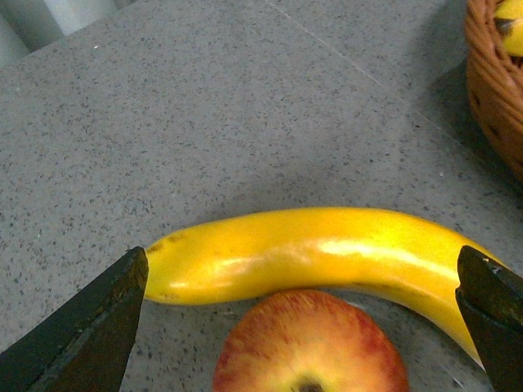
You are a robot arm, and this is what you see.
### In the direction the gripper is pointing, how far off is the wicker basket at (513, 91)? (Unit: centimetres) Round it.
I'd say 8 centimetres.

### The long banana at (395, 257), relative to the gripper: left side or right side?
Right, that's it.

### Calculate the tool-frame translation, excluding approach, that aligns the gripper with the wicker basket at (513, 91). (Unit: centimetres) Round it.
The gripper should go 10 centimetres to the right and 2 centimetres up.

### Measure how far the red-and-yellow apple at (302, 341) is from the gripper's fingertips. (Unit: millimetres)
About 28 millimetres straight-line.

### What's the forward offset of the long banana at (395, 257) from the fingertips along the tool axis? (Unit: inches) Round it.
Approx. 1 inch.

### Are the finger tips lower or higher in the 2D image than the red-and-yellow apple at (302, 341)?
The finger tips are higher in the 2D image.

